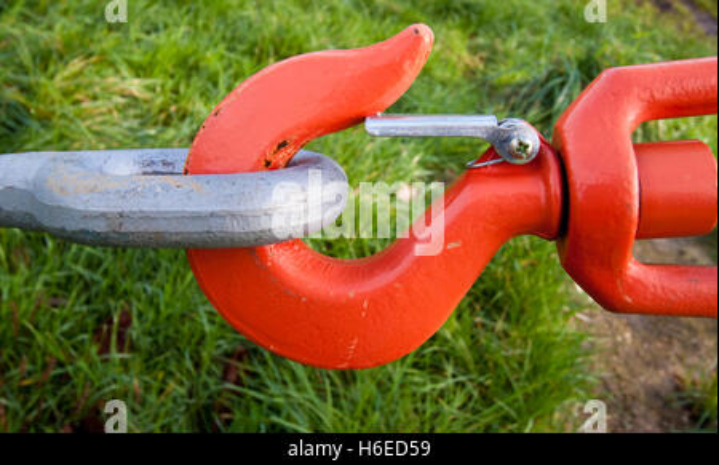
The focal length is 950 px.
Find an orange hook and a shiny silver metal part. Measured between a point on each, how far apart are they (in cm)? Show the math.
Orange hook: at (381, 282), depth: about 34.1 cm
Shiny silver metal part: at (464, 127), depth: about 32.5 cm
Gap across the image: about 6.1 cm
Depth gap = 34.1 - 32.5 = 1.6 cm
Distance = sqrt(gap across the image^2 + depth gap^2) = sqrt(6.1^2 + 1.6^2) = 6.3 cm
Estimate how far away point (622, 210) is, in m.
0.317
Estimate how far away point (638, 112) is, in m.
0.324
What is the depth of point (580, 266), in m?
0.331
